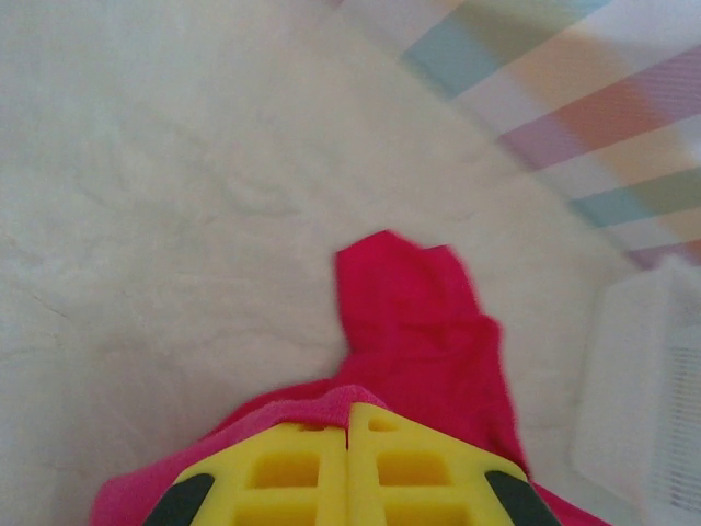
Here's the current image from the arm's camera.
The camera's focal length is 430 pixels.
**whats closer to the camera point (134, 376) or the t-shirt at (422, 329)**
Point (134, 376), it seems.

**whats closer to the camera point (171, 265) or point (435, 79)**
Point (171, 265), it seems.

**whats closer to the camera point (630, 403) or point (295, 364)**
Point (295, 364), it seems.

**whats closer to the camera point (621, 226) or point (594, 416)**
Point (594, 416), it seems.

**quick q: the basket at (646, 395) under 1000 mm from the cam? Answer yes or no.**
Yes

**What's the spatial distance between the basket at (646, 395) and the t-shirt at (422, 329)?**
It comes to 301 mm.

